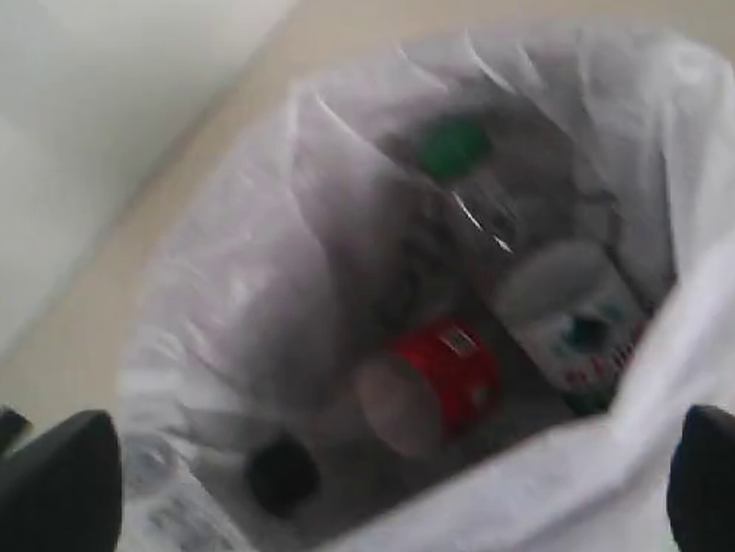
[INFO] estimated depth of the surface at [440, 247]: 41.0 cm
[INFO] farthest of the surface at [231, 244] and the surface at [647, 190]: the surface at [231, 244]
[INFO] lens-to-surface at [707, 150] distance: 21.4 cm
